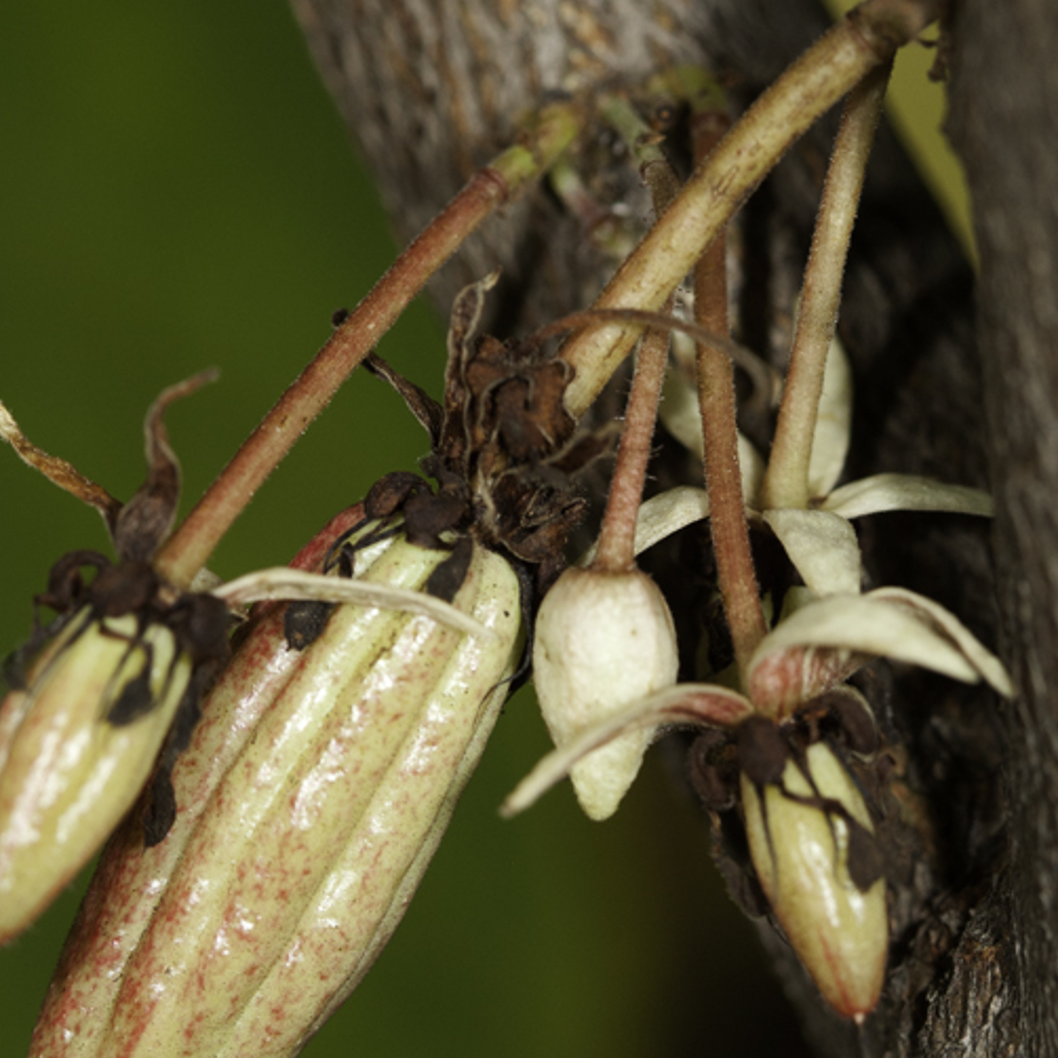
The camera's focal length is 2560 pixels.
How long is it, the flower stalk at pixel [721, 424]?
16mm
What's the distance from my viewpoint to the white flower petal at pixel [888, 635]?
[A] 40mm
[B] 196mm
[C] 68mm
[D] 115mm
C
